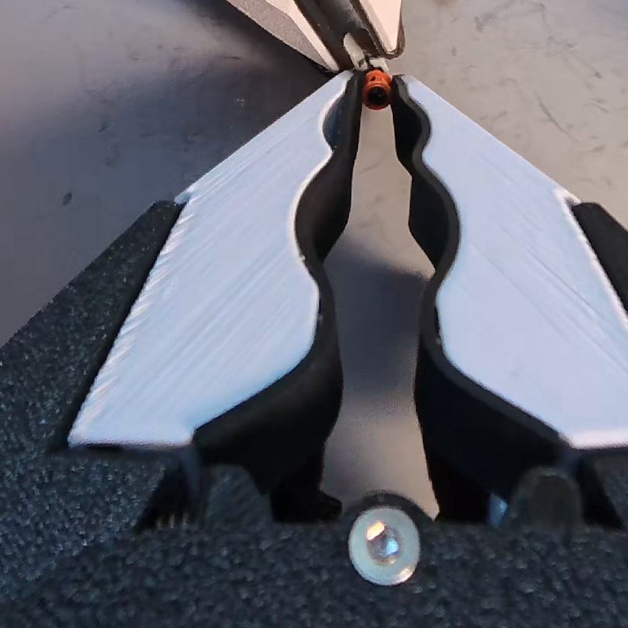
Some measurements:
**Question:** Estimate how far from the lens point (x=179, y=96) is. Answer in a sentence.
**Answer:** Relative to the camera, point (x=179, y=96) sits at a depth of 16.2 cm.

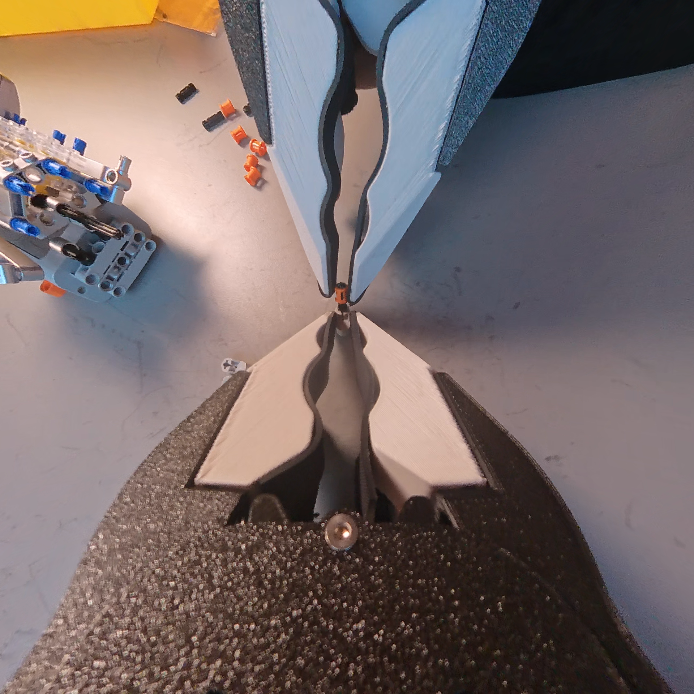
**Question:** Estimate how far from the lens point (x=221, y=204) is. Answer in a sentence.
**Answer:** Relative to the camera, point (x=221, y=204) sits at a depth of 18.4 cm.

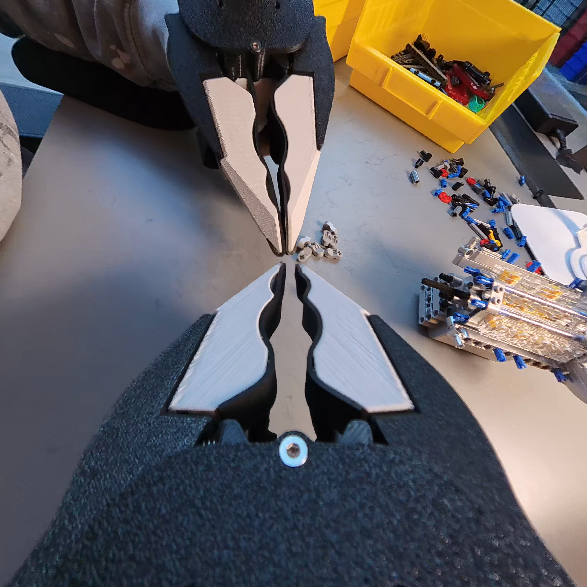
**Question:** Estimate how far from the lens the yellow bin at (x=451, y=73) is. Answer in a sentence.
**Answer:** Relative to the camera, the yellow bin at (x=451, y=73) sits at a depth of 44.8 cm.

